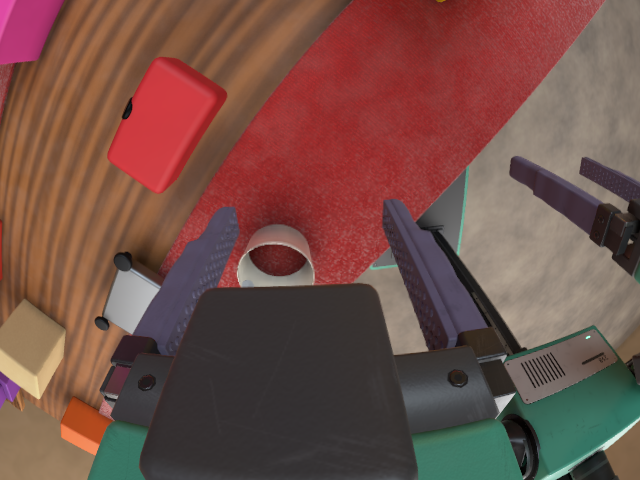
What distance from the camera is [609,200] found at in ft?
4.504

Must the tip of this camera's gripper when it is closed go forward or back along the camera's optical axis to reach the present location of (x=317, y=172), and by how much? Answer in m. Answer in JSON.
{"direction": "forward", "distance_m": 0.268}

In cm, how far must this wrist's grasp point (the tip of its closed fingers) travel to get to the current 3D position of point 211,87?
21.1

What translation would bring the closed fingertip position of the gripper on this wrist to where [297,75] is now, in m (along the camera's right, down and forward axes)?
(-0.024, -0.205, 0.198)

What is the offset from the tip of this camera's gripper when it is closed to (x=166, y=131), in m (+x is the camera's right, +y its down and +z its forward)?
(-0.157, -0.102, 0.115)

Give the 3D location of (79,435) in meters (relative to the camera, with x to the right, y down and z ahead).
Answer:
(-0.872, 0.709, 0.701)

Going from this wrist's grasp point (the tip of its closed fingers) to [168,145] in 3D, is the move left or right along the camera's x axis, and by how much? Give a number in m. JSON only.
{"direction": "left", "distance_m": 0.157}

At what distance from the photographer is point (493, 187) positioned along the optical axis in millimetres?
1312

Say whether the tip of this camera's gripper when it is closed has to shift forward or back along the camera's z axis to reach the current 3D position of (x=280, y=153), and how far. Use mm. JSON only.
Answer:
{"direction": "forward", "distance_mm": 251}

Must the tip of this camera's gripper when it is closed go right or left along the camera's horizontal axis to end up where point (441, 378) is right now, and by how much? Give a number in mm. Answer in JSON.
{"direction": "right", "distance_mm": 31}

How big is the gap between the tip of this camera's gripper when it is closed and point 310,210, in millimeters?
300

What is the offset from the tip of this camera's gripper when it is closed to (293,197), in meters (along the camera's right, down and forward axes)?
(-0.034, -0.050, 0.286)

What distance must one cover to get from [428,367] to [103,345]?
0.866 meters

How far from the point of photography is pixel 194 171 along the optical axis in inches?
17.20

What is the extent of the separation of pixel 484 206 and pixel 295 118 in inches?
50.65

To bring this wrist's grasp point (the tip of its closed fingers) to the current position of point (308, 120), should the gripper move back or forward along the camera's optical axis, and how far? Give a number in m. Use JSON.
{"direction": "forward", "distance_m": 0.230}

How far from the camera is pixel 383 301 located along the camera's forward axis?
5.318ft

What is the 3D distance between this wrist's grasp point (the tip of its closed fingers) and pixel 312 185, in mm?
286

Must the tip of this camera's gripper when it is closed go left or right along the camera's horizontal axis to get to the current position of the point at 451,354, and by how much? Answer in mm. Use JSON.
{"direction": "right", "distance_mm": 35}

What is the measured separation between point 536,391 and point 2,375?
5.187 feet
